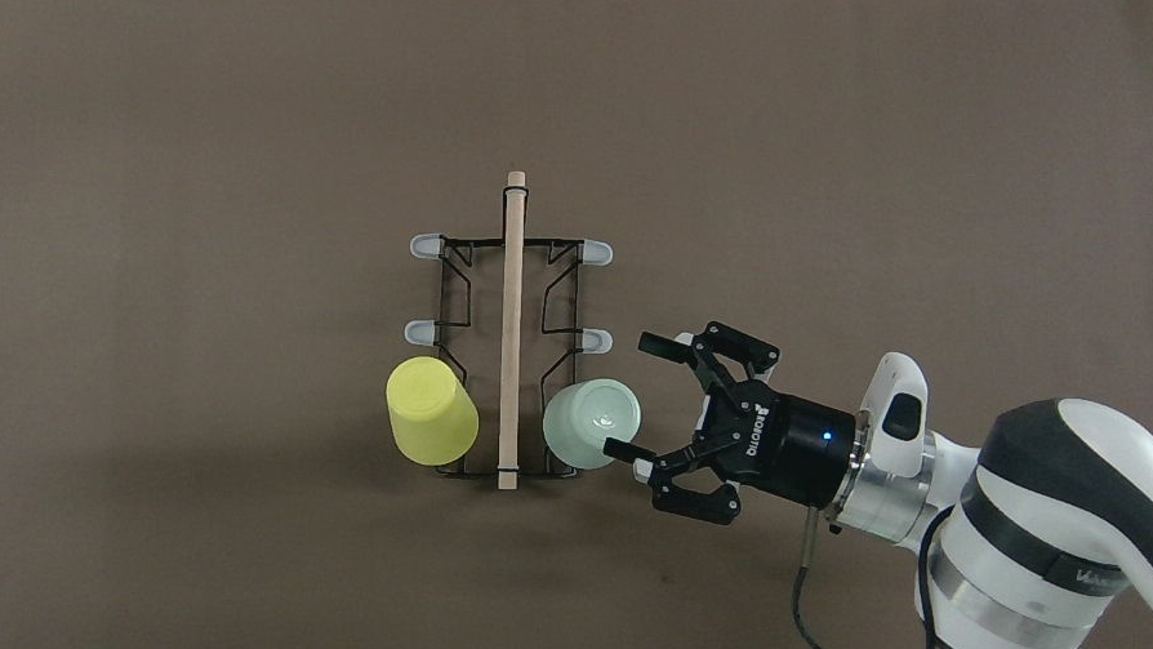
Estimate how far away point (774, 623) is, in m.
0.830
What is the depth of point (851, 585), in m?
0.836
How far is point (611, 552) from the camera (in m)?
0.838
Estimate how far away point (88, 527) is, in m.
0.834
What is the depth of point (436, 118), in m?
0.885
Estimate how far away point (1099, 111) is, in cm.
88.2
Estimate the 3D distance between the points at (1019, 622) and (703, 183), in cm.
50.0
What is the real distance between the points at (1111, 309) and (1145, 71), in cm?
24.7
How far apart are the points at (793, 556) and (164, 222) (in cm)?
69.8
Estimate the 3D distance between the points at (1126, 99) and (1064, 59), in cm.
7.3
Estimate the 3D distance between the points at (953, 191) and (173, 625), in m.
0.865
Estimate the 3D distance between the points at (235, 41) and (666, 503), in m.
0.628
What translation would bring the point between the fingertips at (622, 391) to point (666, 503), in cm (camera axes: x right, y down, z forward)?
2.8, 8.1, -2.9
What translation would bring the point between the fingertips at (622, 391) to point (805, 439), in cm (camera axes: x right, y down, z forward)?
12.0, 3.1, -5.8
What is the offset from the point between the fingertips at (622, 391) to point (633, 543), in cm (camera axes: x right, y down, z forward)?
3.3, 15.1, 16.4
